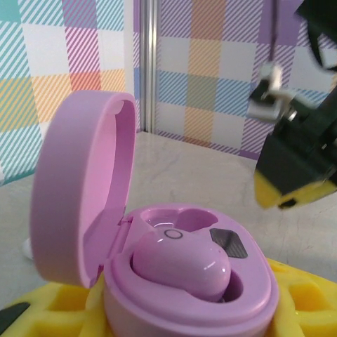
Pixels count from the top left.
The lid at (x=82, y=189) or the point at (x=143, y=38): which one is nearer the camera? The lid at (x=82, y=189)
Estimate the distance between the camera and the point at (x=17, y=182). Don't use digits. Fifty centimetres
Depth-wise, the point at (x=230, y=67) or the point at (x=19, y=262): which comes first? The point at (x=19, y=262)
